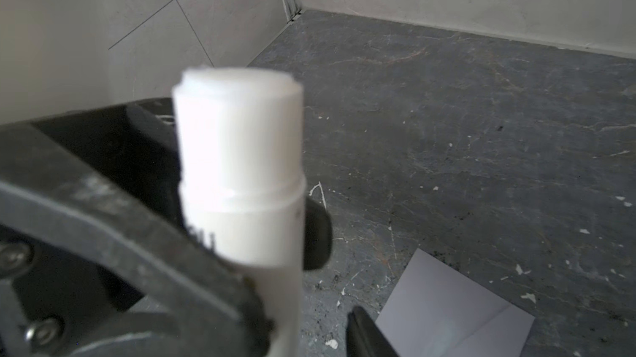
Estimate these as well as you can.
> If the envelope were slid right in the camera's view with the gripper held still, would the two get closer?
no
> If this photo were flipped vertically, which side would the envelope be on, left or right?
right
